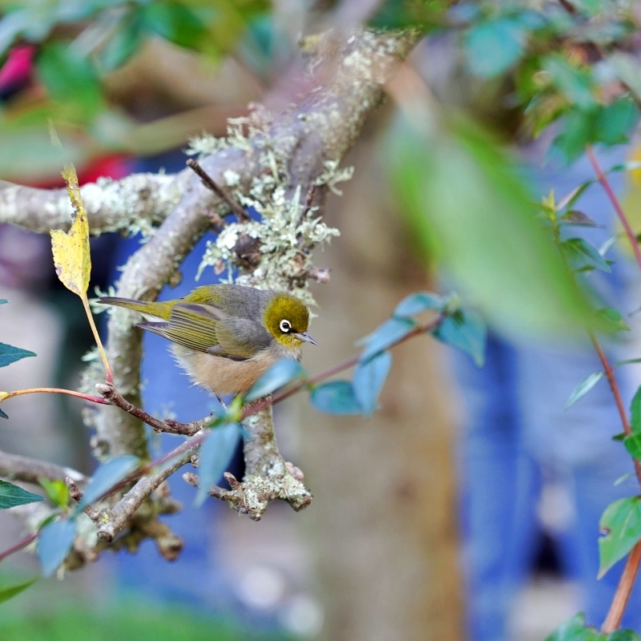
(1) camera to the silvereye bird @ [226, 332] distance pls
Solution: Approximately 669 mm
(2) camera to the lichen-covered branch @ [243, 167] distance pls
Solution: Approximately 564 mm
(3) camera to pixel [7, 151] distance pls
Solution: Approximately 314 mm
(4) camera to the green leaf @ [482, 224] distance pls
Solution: Approximately 299 mm
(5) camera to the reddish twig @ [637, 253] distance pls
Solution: Approximately 544 mm
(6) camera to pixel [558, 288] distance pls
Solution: Approximately 291 mm
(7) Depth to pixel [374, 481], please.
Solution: Approximately 923 mm
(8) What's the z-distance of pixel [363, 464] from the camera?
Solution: Approximately 926 mm
